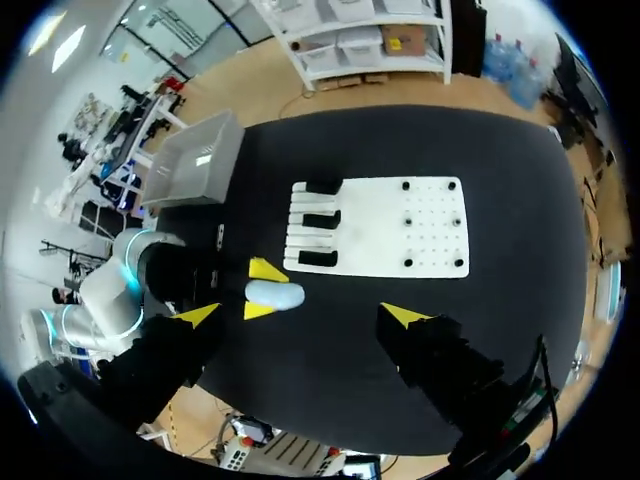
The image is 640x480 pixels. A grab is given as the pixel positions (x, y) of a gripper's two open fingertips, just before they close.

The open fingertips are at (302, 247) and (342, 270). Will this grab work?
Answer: Yes

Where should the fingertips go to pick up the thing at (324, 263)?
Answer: [[295, 253], [349, 265]]

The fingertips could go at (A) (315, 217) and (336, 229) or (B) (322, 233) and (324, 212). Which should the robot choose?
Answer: B

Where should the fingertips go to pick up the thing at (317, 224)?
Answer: [[324, 235], [326, 210]]

